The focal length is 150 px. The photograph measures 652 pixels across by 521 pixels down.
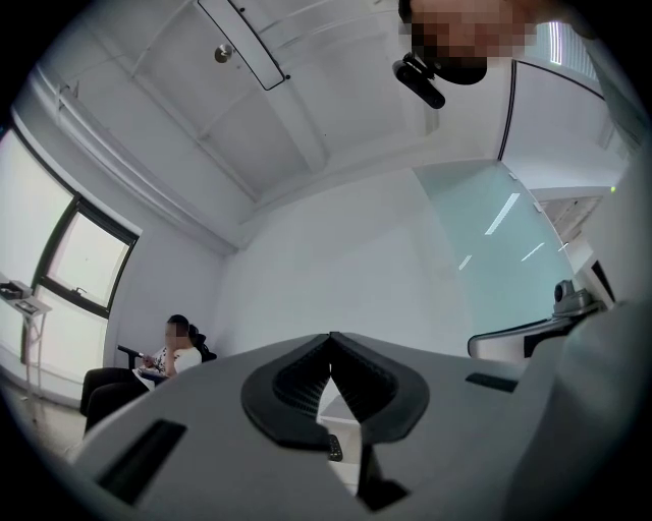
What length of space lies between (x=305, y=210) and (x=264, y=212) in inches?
32.40

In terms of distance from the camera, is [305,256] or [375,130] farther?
[375,130]

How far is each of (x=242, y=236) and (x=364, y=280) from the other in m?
1.682

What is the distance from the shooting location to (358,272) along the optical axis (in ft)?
3.349

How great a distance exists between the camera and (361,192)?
1.352 m

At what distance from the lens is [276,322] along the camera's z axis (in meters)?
1.099

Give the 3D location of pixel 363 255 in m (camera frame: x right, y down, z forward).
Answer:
(0.251, -0.025, 1.059)

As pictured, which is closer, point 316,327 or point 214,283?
point 316,327

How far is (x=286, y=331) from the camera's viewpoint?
1.029 m

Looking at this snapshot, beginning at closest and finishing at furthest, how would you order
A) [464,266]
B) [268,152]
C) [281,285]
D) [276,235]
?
[464,266], [281,285], [276,235], [268,152]

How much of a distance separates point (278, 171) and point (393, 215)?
1.983m

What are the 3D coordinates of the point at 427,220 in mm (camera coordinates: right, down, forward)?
(711, -280, 966)

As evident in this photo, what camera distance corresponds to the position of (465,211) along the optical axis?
84.2 centimetres

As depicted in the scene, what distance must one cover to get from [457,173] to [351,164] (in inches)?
50.34

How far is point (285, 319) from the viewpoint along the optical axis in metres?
1.080

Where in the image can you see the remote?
(329, 448)

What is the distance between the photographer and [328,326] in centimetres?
93.4

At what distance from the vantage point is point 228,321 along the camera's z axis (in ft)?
4.306
